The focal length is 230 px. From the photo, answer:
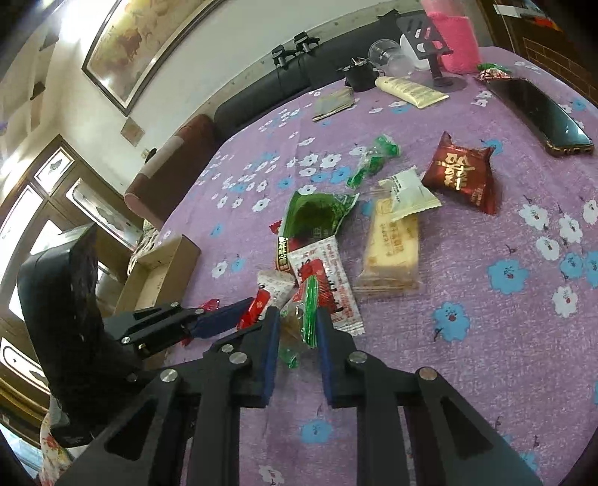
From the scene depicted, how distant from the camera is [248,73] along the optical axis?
1257 mm

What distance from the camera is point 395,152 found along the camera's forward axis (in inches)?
7.51

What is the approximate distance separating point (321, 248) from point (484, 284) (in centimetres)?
10.9

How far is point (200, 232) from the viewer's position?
0.35 m

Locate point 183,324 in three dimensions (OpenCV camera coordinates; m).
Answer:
(-0.083, 0.052, 0.146)

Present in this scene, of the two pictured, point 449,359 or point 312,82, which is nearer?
point 449,359

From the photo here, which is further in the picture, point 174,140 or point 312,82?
point 174,140

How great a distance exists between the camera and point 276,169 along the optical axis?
0.31 meters

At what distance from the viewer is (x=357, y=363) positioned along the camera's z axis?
0.07 metres

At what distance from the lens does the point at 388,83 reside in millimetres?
261

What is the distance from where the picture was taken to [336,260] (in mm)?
150

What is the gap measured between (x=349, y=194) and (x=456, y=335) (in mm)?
150

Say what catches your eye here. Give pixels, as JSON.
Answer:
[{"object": "clear green-striped snack", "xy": [305, 318]}]

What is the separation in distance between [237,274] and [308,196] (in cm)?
11.0

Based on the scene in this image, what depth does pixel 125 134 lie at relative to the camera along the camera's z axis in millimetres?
1758

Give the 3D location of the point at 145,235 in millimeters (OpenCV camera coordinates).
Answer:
(-1849, -208, 2340)

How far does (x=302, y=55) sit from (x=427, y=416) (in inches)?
60.99

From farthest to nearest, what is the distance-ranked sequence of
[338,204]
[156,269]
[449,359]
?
[156,269] > [338,204] > [449,359]
